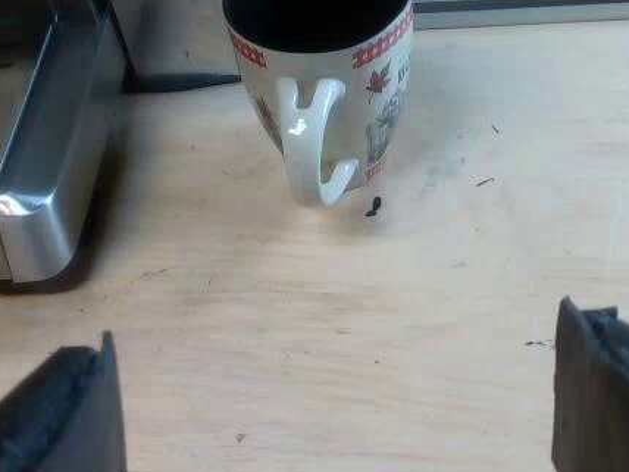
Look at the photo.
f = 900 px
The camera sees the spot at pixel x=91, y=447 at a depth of 10.1 centimetres.
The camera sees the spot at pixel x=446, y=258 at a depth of 41.8 centimetres.
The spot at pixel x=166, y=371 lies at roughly 39.3 centimetres from the camera.
